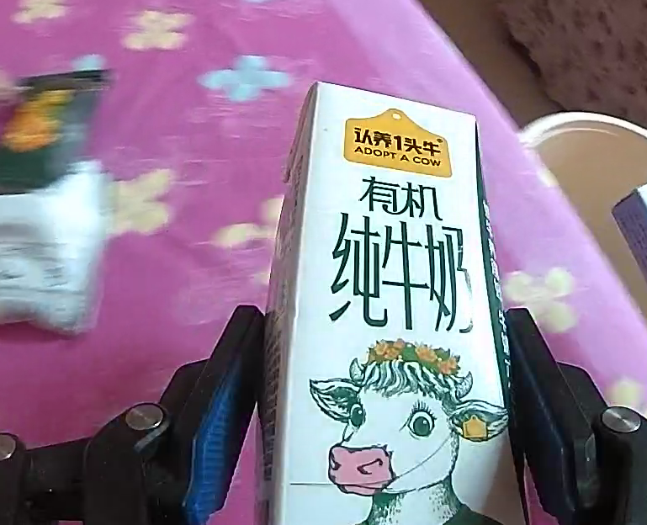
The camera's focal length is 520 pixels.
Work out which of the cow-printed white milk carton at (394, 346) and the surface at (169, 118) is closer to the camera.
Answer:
cow-printed white milk carton at (394, 346)
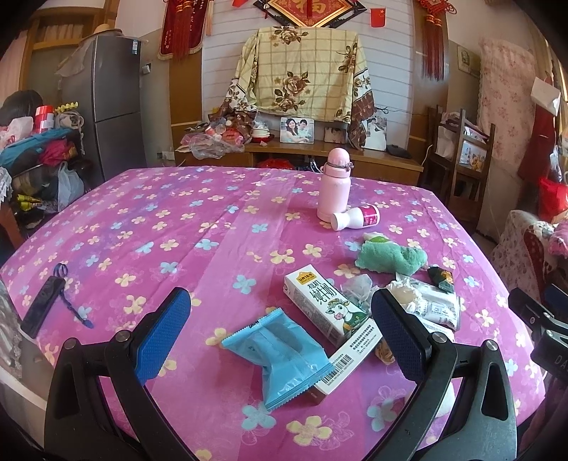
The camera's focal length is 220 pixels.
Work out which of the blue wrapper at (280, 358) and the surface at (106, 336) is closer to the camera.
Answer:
blue wrapper at (280, 358)
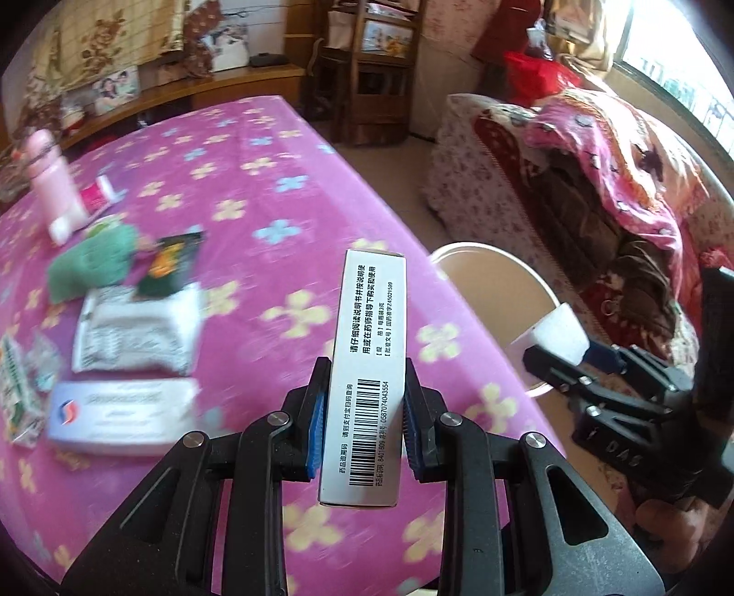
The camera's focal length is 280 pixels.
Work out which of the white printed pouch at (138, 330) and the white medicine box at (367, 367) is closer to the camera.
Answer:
white medicine box
